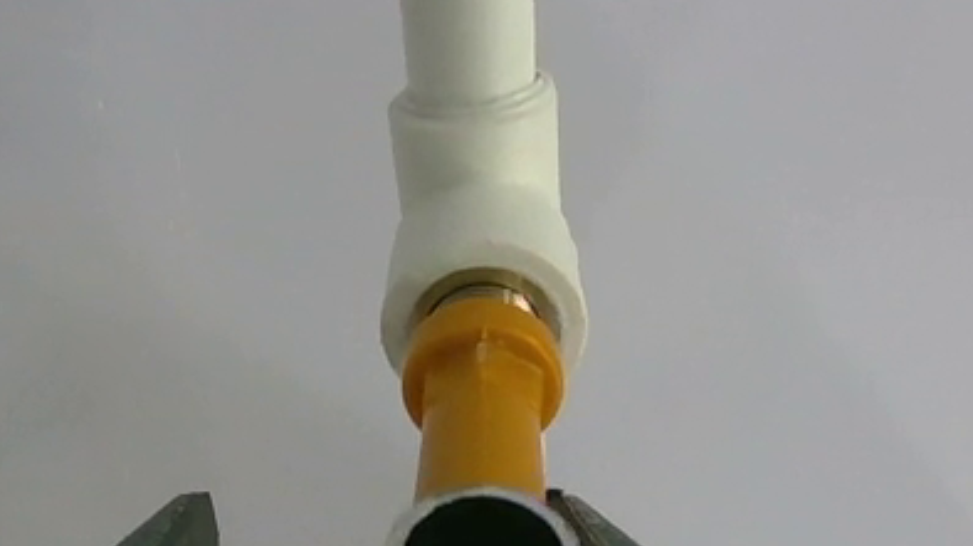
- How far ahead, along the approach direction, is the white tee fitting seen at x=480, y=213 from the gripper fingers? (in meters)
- 0.059 meters
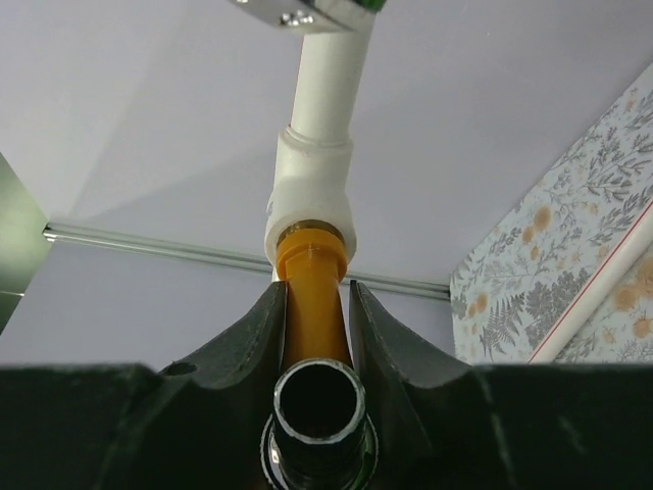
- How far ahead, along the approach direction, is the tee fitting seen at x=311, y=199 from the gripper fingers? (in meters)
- 0.035 meters
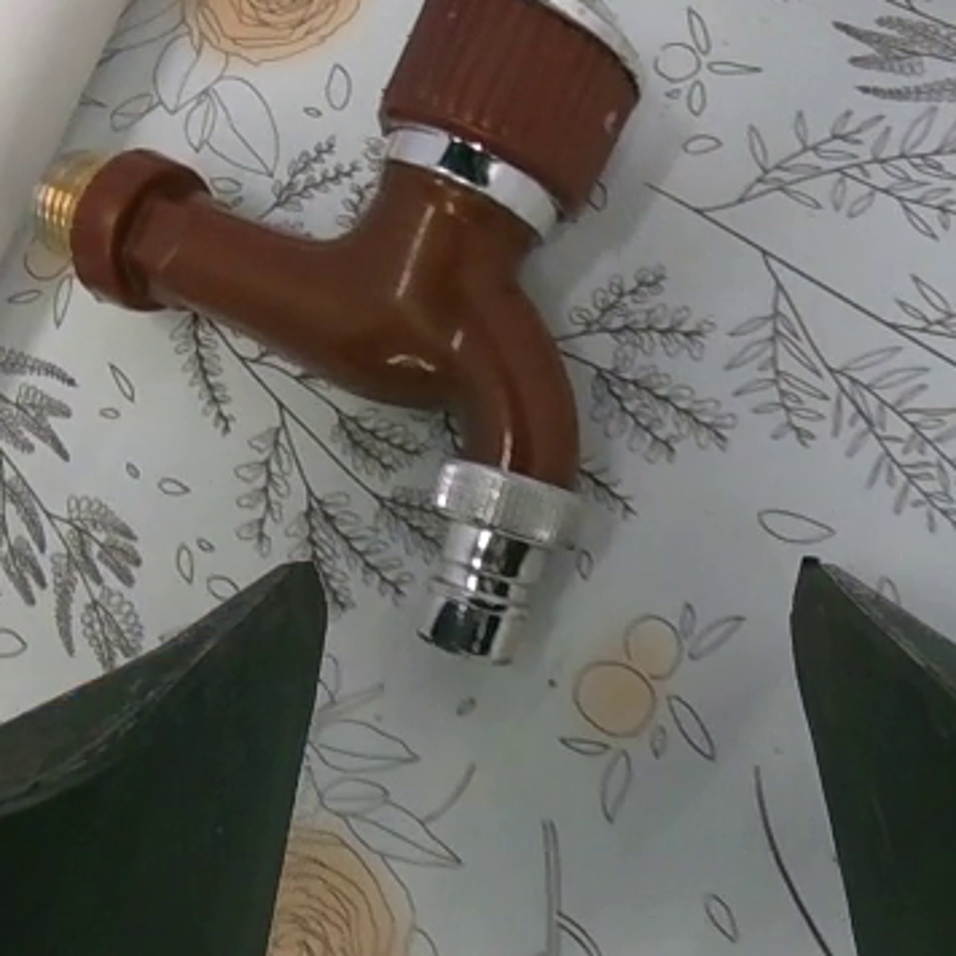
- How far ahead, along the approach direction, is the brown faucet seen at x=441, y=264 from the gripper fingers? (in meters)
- 0.044 meters
